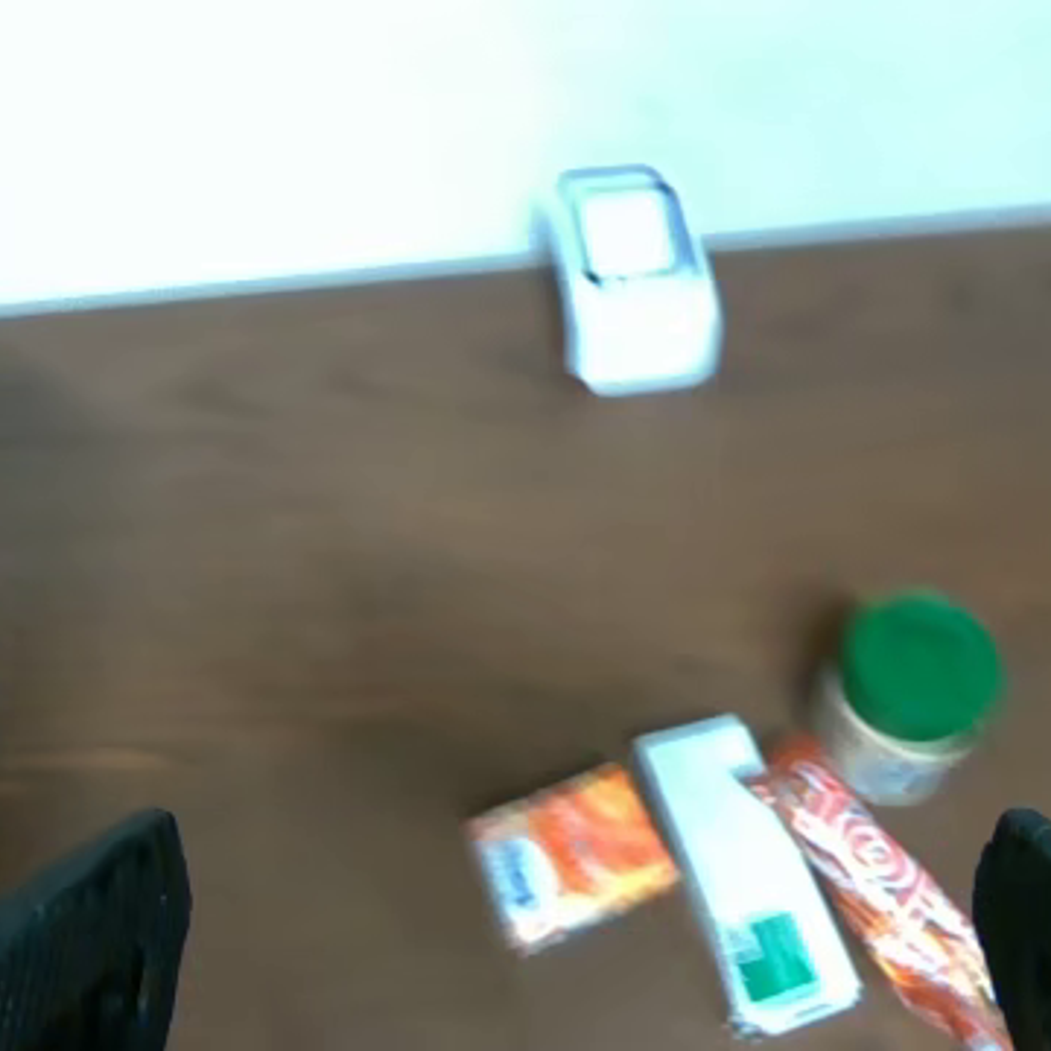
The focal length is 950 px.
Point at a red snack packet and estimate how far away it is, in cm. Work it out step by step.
Location: (915, 932)
Endpoints: (853, 927), (926, 874)
Apparent size = sqrt((926 - 853)^2 + (927 - 874)^2) = 90 px
Physical size: about 3.9 cm
Depth = focal length * physical size / apparent size = 950 * 3.9 / 90 = 41.2 cm
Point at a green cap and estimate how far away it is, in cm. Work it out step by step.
Location: (921, 670)
Endpoints: (845, 687), (993, 650)
Apparent size = sqrt((993 - 845)^2 + (687 - 650)^2) = 153 px
Physical size: about 6.7 cm
Depth = focal length * physical size / apparent size = 950 * 6.7 / 153 = 41.6 cm
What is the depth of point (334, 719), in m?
0.461
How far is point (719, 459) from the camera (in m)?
0.580
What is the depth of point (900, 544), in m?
0.548
